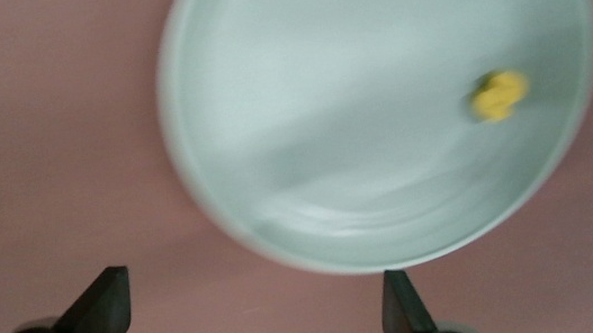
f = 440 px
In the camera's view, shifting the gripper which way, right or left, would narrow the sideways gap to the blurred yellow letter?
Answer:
Right
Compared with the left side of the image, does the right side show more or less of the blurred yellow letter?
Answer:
More
